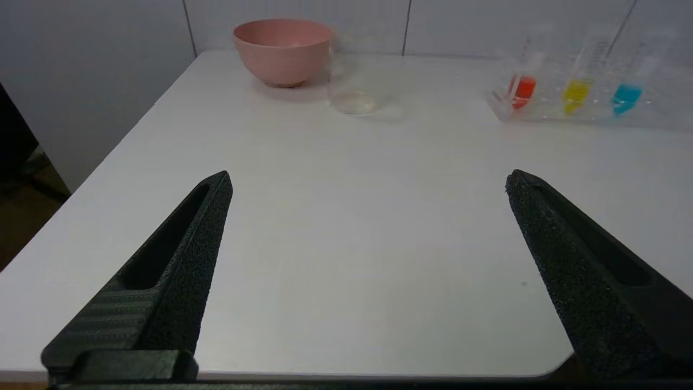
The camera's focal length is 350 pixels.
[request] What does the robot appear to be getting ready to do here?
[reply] It seems set up to handle or pour coloured liquids from tubes.
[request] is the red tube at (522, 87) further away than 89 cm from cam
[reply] No
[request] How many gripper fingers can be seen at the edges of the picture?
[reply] Two fingers
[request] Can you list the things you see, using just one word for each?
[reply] Bowl, beaker, tubes, rack, table, gripper
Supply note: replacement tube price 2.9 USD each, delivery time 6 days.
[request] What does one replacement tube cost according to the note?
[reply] 2.9 USD each
